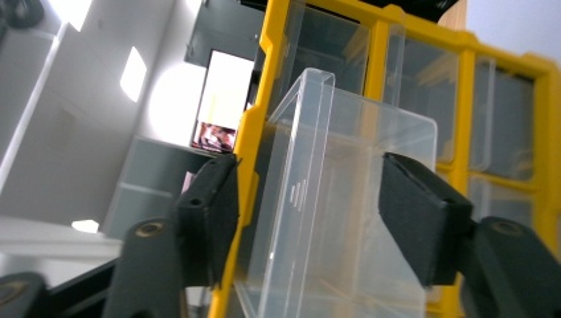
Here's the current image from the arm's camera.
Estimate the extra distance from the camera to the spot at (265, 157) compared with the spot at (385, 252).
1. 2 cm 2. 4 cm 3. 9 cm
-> 3
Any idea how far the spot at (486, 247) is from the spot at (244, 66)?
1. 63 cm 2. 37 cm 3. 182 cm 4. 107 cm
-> 3
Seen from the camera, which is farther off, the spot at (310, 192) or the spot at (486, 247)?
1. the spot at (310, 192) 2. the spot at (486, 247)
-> 1
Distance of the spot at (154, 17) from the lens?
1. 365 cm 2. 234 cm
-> 1
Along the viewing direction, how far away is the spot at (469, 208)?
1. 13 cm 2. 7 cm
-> 2
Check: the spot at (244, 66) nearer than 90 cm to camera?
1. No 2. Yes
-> 1
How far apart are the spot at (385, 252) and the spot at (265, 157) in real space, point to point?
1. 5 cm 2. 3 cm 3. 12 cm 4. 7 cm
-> 3
